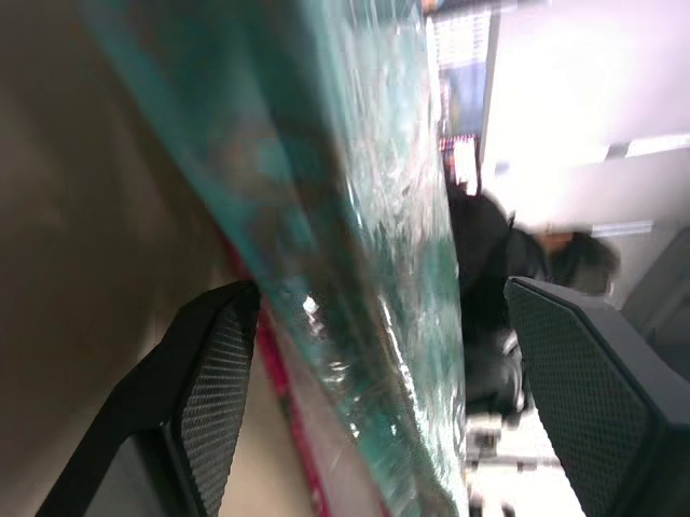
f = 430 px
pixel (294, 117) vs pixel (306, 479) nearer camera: pixel (294, 117)
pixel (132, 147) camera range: 3 in
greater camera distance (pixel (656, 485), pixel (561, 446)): pixel (561, 446)
